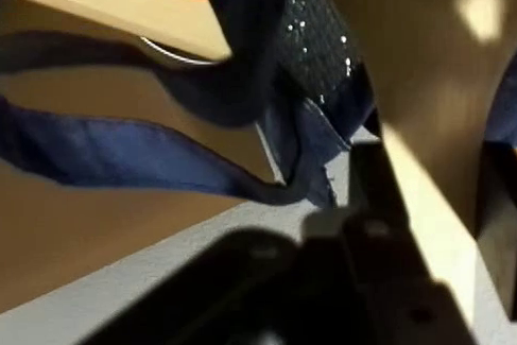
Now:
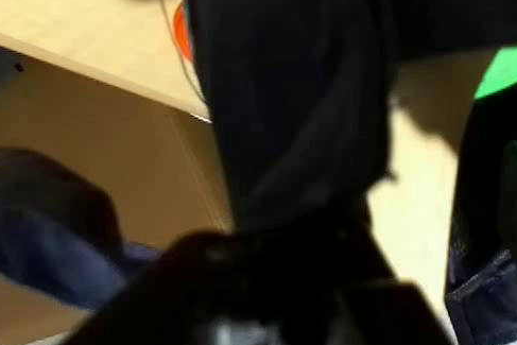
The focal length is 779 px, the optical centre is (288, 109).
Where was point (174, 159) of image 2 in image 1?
[153, 100]
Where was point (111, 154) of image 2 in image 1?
[91, 101]
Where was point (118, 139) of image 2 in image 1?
[96, 86]
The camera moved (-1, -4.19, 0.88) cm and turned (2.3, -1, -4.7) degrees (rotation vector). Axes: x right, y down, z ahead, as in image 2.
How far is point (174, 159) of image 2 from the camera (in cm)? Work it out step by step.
Same point in image 1: (153, 100)
Lens distortion: small
With the camera's turn undone = (153, 100) rotated by (-2.3, 1, 4.7) degrees = (167, 121)
Parallax in y = 121 − 159 = -38 px
Pixels from centre = 121 − 109 = 12 px
Depth = (focal length × move down − pixels from centre × move ahead) / parallax = (779 × (-4.19) − 12 × 0.88) / (-38) = (-3264.01 − 10.56) / (-38) = -3274.57 / (-38) = 86.2 cm
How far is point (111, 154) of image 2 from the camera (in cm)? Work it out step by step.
Same point in image 1: (91, 101)
Lens distortion: small
With the camera's turn undone = (91, 101) rotated by (-2.3, 1, 4.7) degrees = (105, 117)
Parallax in y = 117 − 154 = -37 px
Pixels from centre = 117 − 109 = 8 px
Depth = (focal length × move down − pixels from centre × move ahead) / parallax = (779 × (-4.19) − 8 × 0.88) / (-37) = (-3264.01 − 7.04) / (-37) = -3271.05 / (-37) = 88.4 cm
